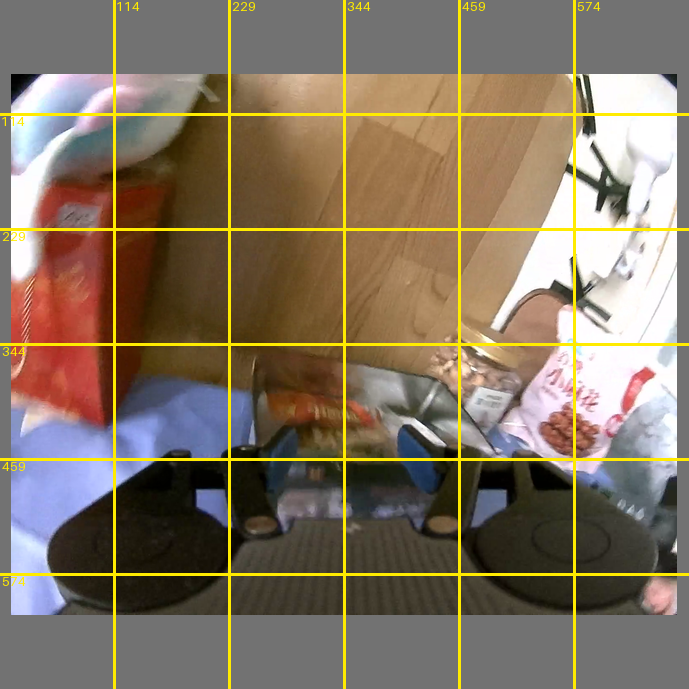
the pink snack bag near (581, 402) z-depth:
36.1 cm.
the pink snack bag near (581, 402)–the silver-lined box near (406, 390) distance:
28.6 cm.
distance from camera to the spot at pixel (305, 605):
3.6 cm.
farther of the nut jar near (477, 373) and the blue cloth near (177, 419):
The nut jar.
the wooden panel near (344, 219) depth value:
27.4 cm.
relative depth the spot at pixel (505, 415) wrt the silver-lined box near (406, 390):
15.2 cm.
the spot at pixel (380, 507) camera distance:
22.1 cm.
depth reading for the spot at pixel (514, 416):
45.4 cm.
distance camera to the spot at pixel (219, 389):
29.1 cm.
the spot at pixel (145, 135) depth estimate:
12.4 cm.
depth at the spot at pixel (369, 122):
21.9 cm.
